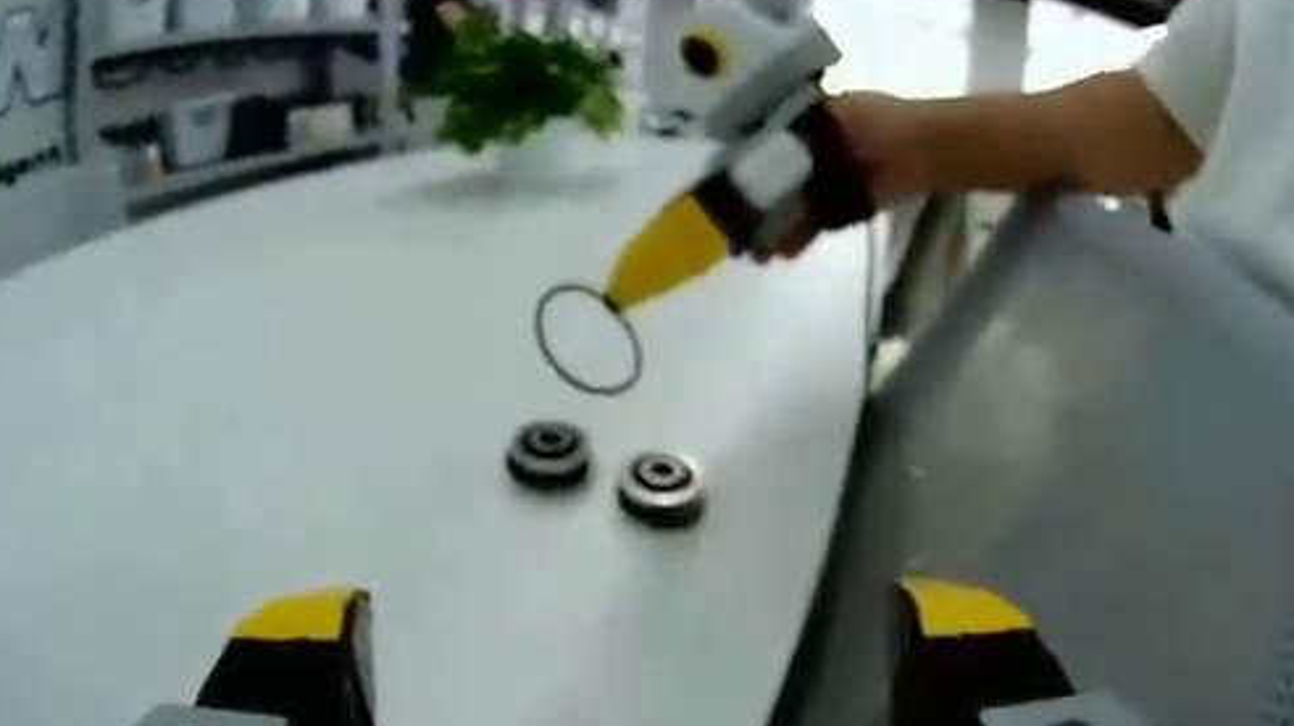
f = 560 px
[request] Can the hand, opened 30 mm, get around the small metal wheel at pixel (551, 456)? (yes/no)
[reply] no
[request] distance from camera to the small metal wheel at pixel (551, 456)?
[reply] 27.4 cm
